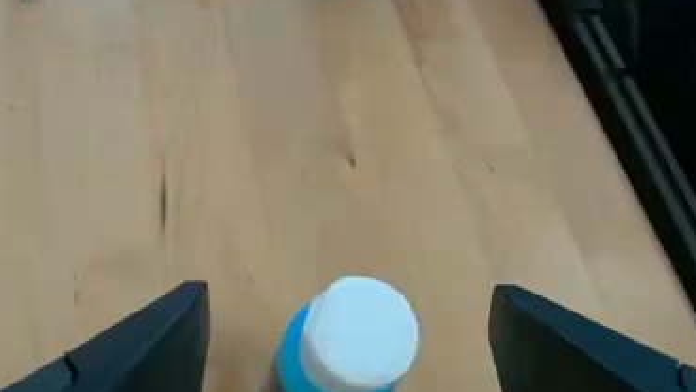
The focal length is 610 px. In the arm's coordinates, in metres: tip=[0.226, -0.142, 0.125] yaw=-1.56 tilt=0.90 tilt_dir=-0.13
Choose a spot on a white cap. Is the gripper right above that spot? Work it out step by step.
White cap: pixel (358, 332)
Spot straight below the gripper: (297, 383)
Error right in the picture ≈ 0.012 m
Error up in the picture ≈ 0.009 m
Picture right, in the arm's axes = (cos(yaw), sin(yaw)) = (cos(-1.56), sin(-1.56)) = (0.011, -1.000)
Picture up, in the arm's axes = (-sin(yaw), cos(yaw)) = (1.000, 0.011)
Move = error right · picture right + error up · picture up = 0.012 · (0.011, -1.000) + 0.009 · (1.000, 0.011) = (0.009, -0.012) m
Target = tip + move = (0.226, -0.142) + (0.009, -0.012) = (0.235, -0.154) m
Distance to move = √(0.009² + (-0.012)²) = 0.015 m
Lined up (within 0.02 m)? 0.015 < 0.02, so yes
